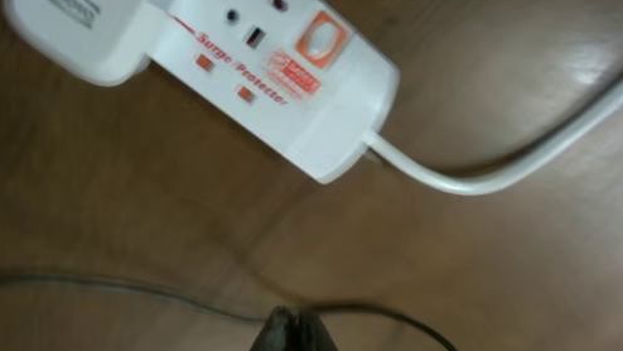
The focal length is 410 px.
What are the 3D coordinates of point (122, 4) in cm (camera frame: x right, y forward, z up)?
(-6.7, 14.3, 6.1)

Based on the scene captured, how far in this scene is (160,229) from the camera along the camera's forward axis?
24.0 centimetres

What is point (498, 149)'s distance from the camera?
24.0cm

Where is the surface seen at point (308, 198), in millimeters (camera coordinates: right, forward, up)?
(-2, 242, -14)

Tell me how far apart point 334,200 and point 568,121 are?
141 mm

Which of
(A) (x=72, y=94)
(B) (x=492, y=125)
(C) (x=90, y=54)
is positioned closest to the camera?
(C) (x=90, y=54)

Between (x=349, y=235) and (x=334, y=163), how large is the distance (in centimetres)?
6.1

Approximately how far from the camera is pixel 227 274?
255 mm

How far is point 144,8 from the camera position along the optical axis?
146 millimetres

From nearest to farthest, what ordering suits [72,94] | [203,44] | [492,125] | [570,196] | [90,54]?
[90,54] < [203,44] < [72,94] < [492,125] < [570,196]

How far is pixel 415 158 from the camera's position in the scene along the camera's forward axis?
0.238 metres

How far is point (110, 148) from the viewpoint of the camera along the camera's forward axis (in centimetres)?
22.1

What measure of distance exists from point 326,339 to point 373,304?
20.9 centimetres

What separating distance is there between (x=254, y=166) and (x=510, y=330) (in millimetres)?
215

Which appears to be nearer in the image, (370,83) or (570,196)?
(370,83)

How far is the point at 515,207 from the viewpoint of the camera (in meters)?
0.257

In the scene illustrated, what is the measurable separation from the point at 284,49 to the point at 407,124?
8.4cm

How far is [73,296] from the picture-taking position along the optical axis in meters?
0.251

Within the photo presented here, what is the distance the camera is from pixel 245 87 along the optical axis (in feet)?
0.624

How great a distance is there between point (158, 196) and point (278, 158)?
73 millimetres

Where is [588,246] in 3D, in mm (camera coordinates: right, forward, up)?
(181, 272, -47)

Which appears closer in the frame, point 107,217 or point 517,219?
point 107,217

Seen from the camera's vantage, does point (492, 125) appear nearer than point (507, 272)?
Yes
